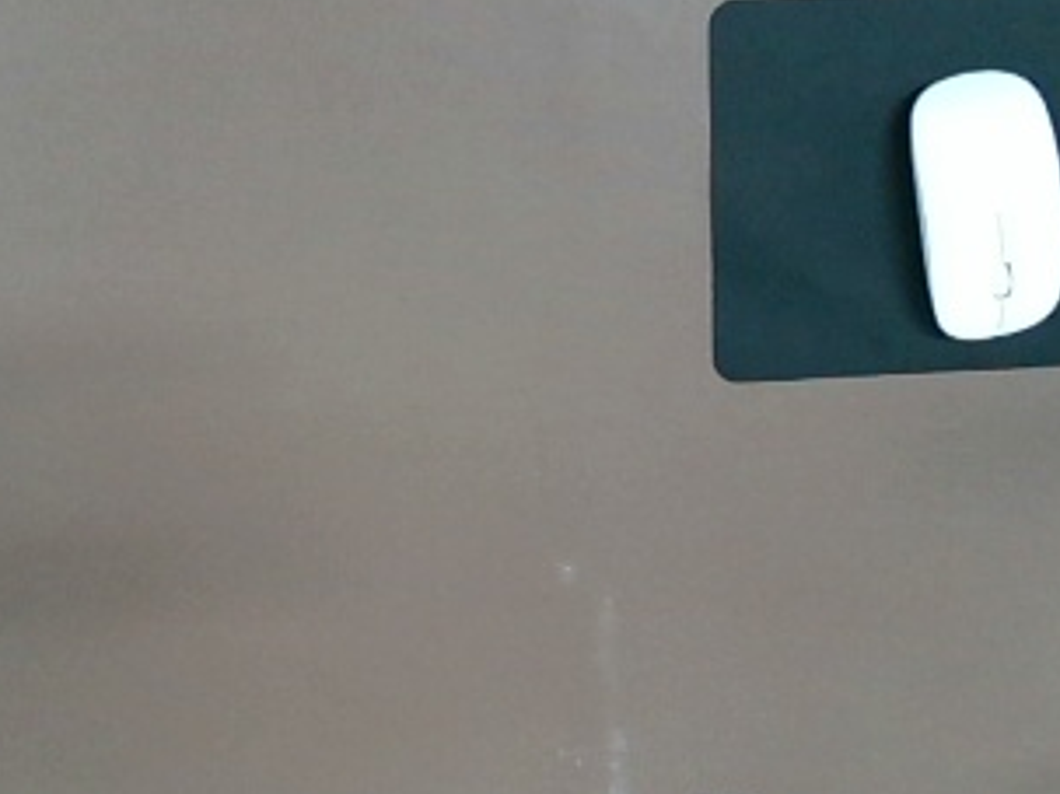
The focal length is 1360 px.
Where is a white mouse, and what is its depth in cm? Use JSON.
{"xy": [984, 145], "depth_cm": 55.1}
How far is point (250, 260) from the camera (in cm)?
58.1
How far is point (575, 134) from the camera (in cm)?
57.0
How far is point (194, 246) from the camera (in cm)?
57.9
